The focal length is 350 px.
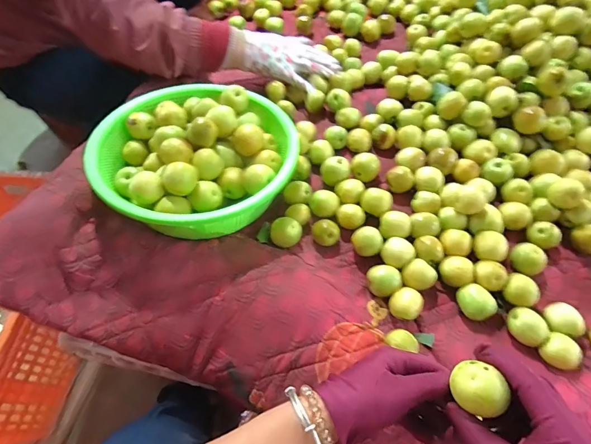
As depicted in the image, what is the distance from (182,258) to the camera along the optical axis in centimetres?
43.2

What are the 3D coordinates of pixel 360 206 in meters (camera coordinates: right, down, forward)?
(0.091, -0.022, 0.484)

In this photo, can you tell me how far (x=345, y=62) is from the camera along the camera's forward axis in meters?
0.660

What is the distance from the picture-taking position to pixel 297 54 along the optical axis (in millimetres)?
614

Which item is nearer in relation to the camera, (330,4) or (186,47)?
(186,47)

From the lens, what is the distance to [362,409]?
276 millimetres

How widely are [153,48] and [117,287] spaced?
37.4cm

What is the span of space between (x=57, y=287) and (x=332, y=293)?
1.127 ft

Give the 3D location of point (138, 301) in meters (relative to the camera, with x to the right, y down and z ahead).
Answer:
(-0.194, 0.098, 0.426)

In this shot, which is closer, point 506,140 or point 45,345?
point 506,140

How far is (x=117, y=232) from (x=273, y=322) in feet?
0.778

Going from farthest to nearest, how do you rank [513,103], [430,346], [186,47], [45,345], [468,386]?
1. [45,345]
2. [186,47]
3. [513,103]
4. [430,346]
5. [468,386]

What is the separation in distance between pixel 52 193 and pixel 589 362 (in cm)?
66.4

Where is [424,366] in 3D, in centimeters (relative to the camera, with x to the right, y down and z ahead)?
(11.7, 13.1, 31.2)

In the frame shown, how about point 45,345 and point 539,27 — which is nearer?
point 539,27

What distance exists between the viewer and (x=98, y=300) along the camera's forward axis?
440 millimetres

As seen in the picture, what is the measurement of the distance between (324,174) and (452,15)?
1.466 feet

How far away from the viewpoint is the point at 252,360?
1.295 feet

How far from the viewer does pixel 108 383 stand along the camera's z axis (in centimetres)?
79.2

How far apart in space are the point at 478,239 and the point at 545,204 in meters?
0.101

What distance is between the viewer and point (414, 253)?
17.24 inches

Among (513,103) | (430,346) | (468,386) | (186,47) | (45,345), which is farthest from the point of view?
(45,345)

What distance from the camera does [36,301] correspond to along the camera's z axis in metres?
0.423
